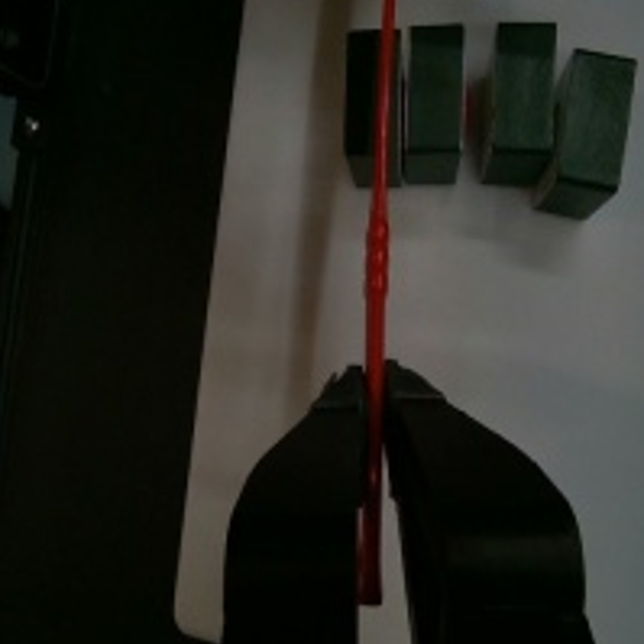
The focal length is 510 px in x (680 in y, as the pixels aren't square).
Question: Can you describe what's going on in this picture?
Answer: A black gripper is holding a thin red object upright in the frame over a pale surface. Several dark green blocks stand in a row beyond it. The area along the left side is very dark.

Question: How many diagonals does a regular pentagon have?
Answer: A regular pentagon has five diagonals.

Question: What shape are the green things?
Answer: Rectangular blocks

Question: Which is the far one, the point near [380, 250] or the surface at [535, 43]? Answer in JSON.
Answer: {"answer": "surface at [535, 43]"}

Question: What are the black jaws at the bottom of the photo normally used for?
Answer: Gripping and holding objects

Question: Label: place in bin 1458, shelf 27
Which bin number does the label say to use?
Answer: 1458

